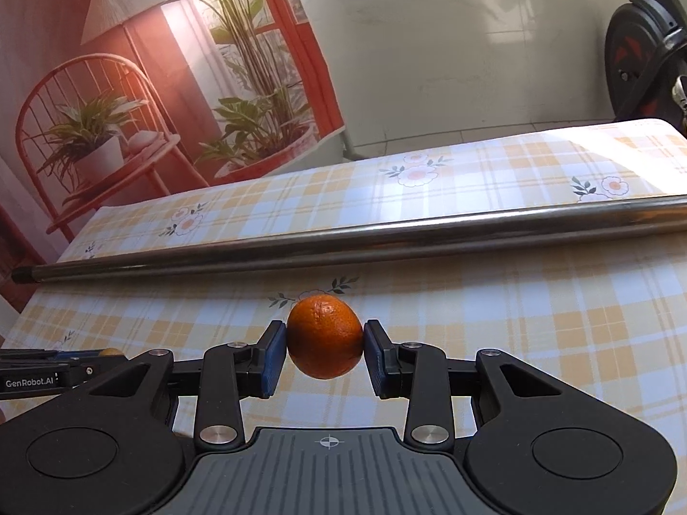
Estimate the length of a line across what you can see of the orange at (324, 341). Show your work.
Real size ~ 3.2 cm
Edge pixels: (324, 294), (324, 379)
Apparent size = 379 - 294 = 85 px
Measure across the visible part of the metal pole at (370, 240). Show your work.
Real size ~ 2.6 cm
Edge pixels: (369, 225), (372, 261)
Apparent size = sqrt((372 - 369)**2 + (261 - 225)**2) = 36 px
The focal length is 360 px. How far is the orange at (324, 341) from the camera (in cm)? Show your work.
Depth = focal length * real size / apparent size = 360 * 3.2 / 85 = 13.6 cm
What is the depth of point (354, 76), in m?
1.210
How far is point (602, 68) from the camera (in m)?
0.909
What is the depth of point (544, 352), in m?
0.172
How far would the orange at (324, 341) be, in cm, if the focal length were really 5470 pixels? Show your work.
Depth = focal length * real size / apparent size = 5470 * 3.2 / 85 = 205.9 cm
